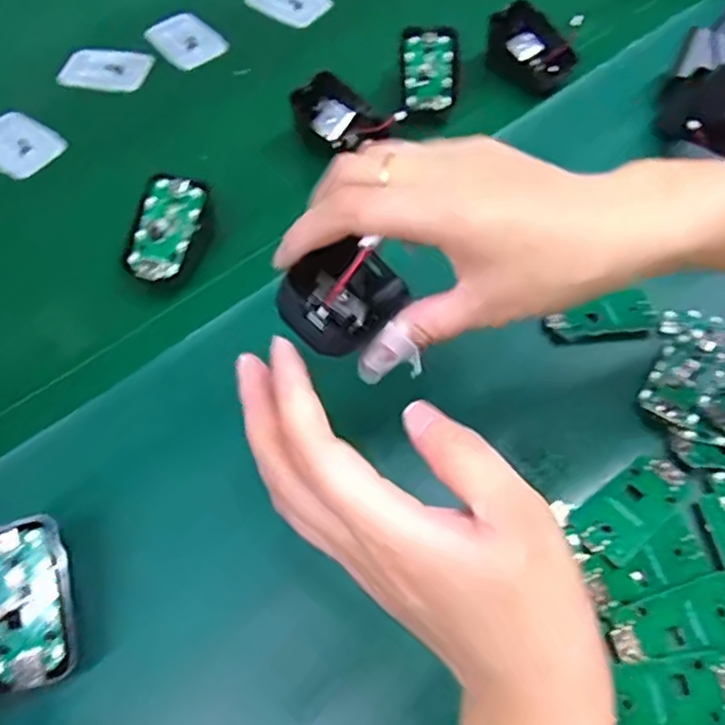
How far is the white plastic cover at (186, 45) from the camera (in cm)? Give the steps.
Opposite edges: (144, 33), (228, 48)
Physical size ≈ 7.1 cm
Apparent size = √((228 - 144)² + (48 - 33)²) = 85 px
Focal length ≈ 640 px
Depth = focal length × physical size / apparent size = 640 × 7.1 / 85 = 53.5 cm
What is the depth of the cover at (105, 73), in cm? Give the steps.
Opposite edges: (62, 67), (148, 74)
Physical size ≈ 6.9 cm
Apparent size = √((148 - 62)² + (74 - 67)²) = 86 px
Depth = focal length × physical size / apparent size = 640 × 6.9 / 86 = 51.3 cm
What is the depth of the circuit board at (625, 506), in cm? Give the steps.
Opposite edges: (668, 459), (576, 552)
Physical size ≈ 6.4 cm
Apparent size = √((668 - 576)² + (552 - 459)²) = 131 px
Depth = focal length × physical size / apparent size = 640 × 6.4 / 131 = 31.3 cm
